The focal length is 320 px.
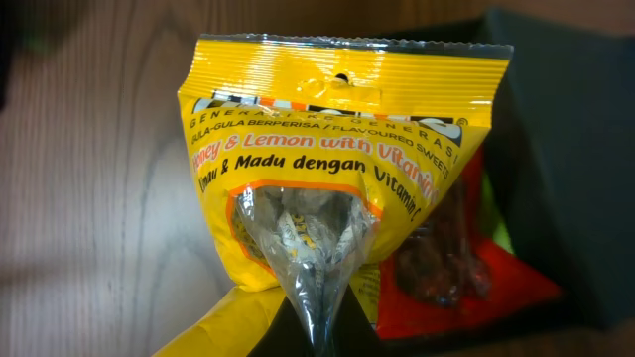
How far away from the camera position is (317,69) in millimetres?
111

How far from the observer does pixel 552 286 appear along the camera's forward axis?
182mm

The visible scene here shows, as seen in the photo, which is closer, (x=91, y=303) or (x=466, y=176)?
(x=466, y=176)

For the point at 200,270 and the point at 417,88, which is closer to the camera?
the point at 417,88

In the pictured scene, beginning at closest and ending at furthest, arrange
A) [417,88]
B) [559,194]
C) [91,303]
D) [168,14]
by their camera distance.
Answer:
[417,88], [559,194], [91,303], [168,14]

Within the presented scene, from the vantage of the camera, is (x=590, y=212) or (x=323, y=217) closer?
(x=323, y=217)

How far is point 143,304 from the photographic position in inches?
10.05

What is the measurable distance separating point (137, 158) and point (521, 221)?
0.993 feet

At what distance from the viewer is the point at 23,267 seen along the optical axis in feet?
0.866

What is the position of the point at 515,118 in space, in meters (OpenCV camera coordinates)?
(0.125, -0.037, 0.200)

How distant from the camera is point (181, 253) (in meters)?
0.263

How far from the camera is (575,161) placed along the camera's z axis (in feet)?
0.662

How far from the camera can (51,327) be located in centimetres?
25.4

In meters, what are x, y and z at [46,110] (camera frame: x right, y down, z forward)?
(-0.246, -0.061, 0.292)

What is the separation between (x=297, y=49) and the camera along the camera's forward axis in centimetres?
11.2

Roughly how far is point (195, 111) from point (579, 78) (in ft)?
0.888

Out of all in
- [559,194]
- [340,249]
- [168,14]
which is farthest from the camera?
[168,14]

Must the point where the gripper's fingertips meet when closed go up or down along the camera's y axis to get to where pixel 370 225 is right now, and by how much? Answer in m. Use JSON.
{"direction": "up", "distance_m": 0.023}

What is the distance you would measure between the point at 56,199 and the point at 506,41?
370 millimetres

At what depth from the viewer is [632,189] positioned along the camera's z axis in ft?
0.731

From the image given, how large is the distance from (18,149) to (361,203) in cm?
34.6

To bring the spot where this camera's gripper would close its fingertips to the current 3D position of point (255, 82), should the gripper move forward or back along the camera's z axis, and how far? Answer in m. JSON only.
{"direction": "forward", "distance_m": 0.021}

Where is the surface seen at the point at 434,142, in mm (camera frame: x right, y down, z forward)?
(36, -10, 96)

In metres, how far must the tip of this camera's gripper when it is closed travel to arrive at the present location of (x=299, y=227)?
0.027

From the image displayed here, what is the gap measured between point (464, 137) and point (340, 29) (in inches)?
9.29

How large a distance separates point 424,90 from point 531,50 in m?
0.166

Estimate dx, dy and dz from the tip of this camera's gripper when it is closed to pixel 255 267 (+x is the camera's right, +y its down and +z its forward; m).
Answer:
(-0.019, -0.006, 0.010)
